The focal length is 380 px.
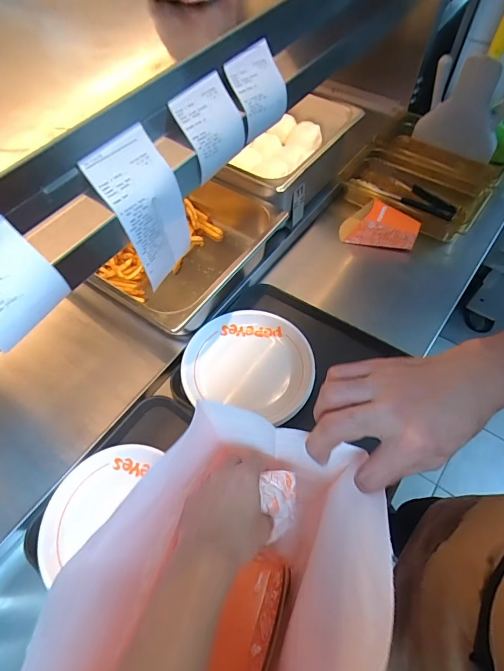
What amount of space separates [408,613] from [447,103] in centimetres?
111.1

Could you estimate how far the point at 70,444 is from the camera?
606mm

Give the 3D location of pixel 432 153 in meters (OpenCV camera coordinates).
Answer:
(0.476, -0.481, 1.015)

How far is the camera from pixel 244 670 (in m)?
0.395

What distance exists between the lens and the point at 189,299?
2.461 feet

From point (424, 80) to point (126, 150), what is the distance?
1.086 metres

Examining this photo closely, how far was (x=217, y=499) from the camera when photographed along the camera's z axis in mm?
333

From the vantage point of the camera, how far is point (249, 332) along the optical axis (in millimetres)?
712

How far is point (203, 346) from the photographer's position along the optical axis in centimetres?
70.4

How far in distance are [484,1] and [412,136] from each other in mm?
327

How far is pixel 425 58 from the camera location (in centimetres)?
102.1

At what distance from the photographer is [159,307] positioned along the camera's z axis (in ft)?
2.492

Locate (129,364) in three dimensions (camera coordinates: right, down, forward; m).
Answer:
(-0.222, 0.052, 0.697)

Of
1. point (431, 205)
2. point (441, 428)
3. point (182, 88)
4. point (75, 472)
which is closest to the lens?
point (441, 428)

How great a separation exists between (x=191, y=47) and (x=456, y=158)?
810mm

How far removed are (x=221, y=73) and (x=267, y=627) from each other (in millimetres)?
604

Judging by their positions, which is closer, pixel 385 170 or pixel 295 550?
pixel 295 550

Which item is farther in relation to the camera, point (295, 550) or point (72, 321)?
point (72, 321)

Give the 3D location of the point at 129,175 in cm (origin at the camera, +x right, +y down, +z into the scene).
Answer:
(-11.8, -15.5, 37.0)

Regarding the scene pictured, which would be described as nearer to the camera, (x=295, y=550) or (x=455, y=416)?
(x=455, y=416)

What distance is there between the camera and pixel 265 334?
710 mm

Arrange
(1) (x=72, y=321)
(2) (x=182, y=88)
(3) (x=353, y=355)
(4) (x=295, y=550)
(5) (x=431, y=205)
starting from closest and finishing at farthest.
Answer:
1. (2) (x=182, y=88)
2. (4) (x=295, y=550)
3. (1) (x=72, y=321)
4. (3) (x=353, y=355)
5. (5) (x=431, y=205)

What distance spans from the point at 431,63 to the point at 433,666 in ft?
4.329
